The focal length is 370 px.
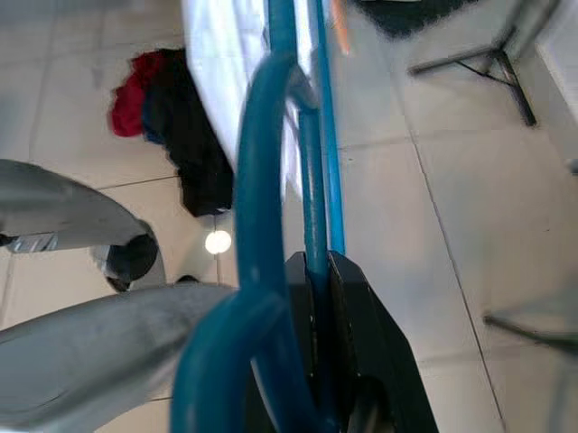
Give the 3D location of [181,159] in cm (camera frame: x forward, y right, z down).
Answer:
(97.2, -28.6, -13.7)

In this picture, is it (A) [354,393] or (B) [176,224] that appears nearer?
(A) [354,393]

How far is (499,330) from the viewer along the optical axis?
2.600ft

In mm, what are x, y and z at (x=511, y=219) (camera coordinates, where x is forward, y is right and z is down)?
(860, 529, 22)

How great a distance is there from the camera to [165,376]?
304mm

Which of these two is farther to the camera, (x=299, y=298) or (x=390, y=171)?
(x=390, y=171)

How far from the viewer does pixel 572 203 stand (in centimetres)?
85.7

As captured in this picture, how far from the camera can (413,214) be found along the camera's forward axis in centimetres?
89.2

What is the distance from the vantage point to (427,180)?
92.4 cm

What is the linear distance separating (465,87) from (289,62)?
114.0 cm

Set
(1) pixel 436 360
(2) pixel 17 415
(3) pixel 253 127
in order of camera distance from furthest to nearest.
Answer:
1. (1) pixel 436 360
2. (2) pixel 17 415
3. (3) pixel 253 127

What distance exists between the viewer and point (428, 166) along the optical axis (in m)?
0.940

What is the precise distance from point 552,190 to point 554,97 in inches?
10.13

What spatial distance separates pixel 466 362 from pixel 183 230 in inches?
28.67

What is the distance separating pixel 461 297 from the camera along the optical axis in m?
0.817

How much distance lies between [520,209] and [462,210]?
132 mm

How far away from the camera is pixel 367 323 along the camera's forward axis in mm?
71
